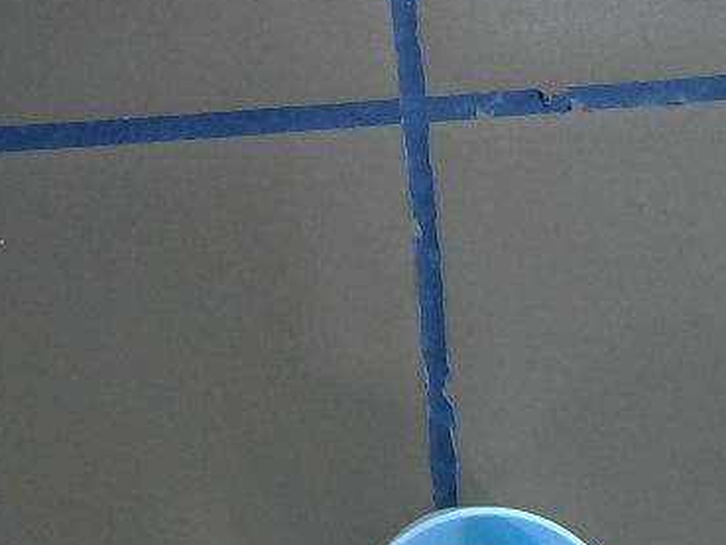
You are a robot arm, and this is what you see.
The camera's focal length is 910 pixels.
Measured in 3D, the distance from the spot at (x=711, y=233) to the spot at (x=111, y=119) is 22 centimetres.
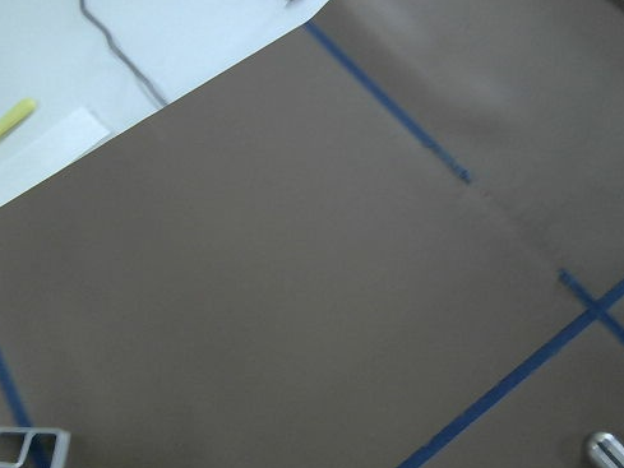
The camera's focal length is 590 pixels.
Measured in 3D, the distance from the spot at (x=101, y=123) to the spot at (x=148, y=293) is 28 centimetres.
